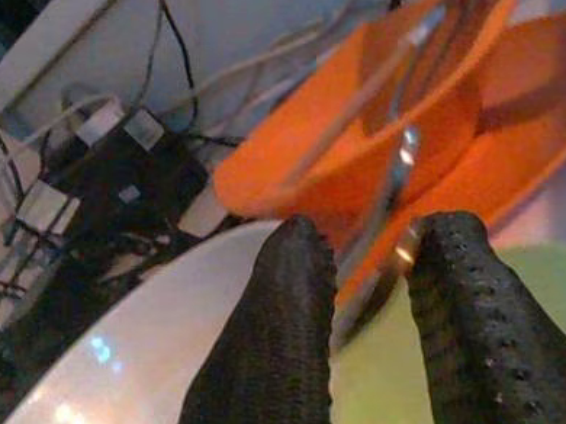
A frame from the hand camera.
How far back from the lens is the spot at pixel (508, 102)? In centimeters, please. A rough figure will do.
Approximately 30 centimeters.
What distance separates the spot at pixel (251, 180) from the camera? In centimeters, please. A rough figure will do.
Approximately 35 centimeters.
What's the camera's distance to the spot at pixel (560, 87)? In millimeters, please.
Approximately 274 millimeters.
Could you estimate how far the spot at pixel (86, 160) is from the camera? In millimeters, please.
Approximately 587 millimeters.
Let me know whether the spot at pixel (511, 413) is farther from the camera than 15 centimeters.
Nope.
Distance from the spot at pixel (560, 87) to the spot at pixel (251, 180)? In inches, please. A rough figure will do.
Approximately 7 inches.
